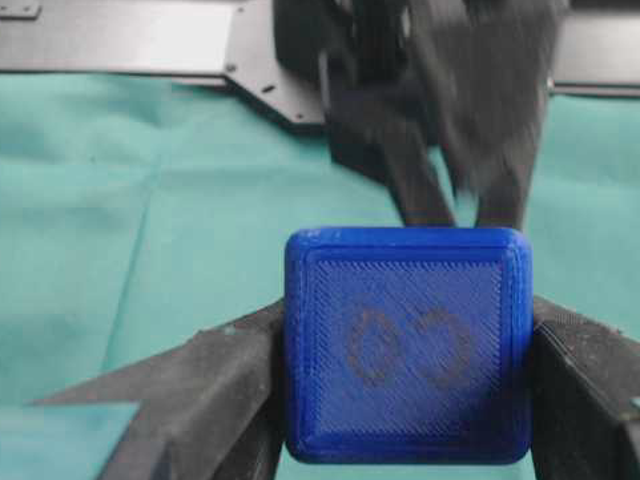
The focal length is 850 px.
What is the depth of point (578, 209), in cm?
57.9
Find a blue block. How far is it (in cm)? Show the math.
Pixel: (410, 319)
Opposite edges: (286, 344), (526, 346)
Apparent size = √((526 - 286)² + (346 - 344)²) = 240 px
Real size ≈ 4.0 cm
Distance from the camera = focal length × real size / apparent size = 850 × 4.0 / 240 = 14.2 cm
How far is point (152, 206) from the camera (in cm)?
56.4
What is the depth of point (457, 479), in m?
0.45
